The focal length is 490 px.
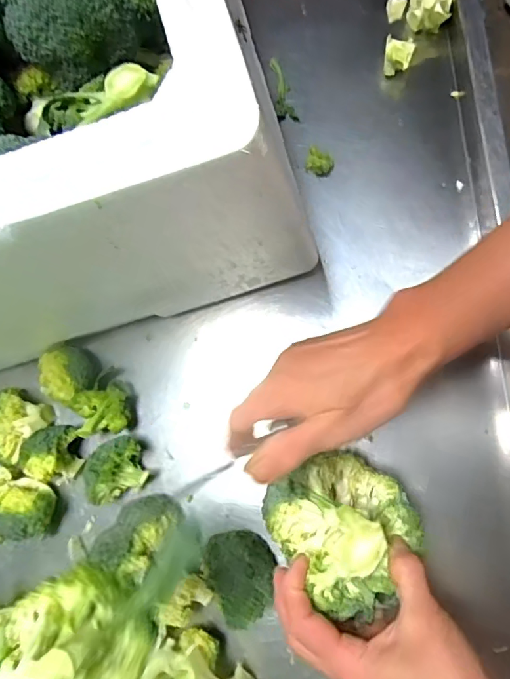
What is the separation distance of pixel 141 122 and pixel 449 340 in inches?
7.76

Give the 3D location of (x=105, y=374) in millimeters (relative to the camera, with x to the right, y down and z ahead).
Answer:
(-136, 30, 475)

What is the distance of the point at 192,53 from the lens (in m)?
0.21

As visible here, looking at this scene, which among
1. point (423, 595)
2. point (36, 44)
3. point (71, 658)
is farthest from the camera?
point (36, 44)

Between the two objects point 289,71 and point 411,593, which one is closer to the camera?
point 411,593

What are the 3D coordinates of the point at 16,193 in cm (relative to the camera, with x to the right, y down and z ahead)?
(-10.5, -6.6, 22.4)

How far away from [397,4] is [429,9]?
0.05 metres

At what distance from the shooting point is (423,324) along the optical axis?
278 millimetres

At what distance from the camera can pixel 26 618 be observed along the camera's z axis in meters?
0.28

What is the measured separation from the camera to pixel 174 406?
1.561ft

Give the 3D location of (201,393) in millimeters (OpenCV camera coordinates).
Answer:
(-49, 48, 475)

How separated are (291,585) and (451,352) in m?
0.19

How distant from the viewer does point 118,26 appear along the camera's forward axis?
0.37 metres

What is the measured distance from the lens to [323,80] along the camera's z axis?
0.51 m

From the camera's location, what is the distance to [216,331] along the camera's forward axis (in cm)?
47.7

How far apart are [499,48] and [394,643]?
4.772ft

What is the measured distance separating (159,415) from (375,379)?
25.6 cm

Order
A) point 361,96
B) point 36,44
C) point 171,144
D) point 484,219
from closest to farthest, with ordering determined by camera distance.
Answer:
1. point 171,144
2. point 36,44
3. point 484,219
4. point 361,96

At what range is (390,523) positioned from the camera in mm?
364

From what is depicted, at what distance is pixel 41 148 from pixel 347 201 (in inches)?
12.69

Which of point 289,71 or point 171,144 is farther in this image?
point 289,71

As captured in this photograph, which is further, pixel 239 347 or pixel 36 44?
pixel 239 347

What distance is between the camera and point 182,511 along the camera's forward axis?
44.8 cm
